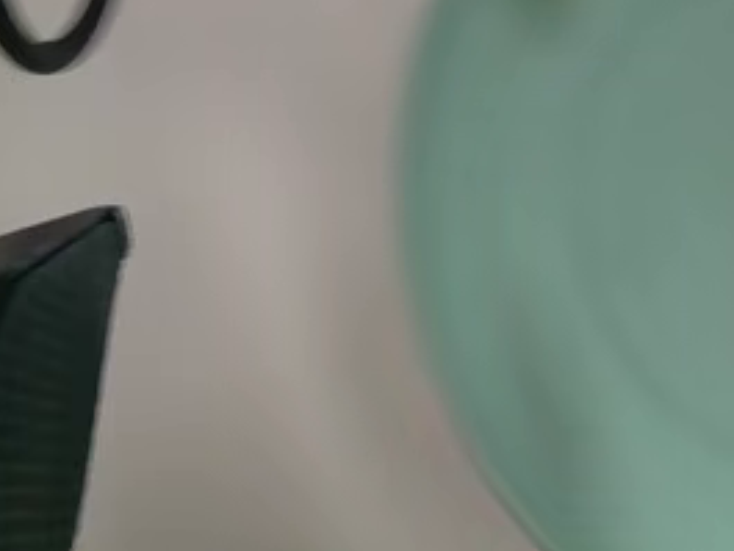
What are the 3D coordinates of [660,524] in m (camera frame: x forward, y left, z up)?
(0.198, -0.052, -0.043)

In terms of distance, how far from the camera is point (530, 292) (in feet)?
0.695

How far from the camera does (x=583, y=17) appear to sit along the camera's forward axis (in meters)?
0.218

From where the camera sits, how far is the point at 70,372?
0.293 feet

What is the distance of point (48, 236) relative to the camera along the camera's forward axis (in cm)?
9.0

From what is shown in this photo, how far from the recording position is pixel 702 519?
0.198 meters

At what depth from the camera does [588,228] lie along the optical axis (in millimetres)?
215

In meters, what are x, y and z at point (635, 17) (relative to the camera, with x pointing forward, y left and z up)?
(0.218, -0.055, 0.052)

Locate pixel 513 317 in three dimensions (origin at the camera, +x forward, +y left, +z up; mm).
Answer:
(210, -28, -7)

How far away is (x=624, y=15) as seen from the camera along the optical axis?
218 mm

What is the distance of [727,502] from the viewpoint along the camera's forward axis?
0.654ft

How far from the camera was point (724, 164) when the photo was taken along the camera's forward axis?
21.4cm
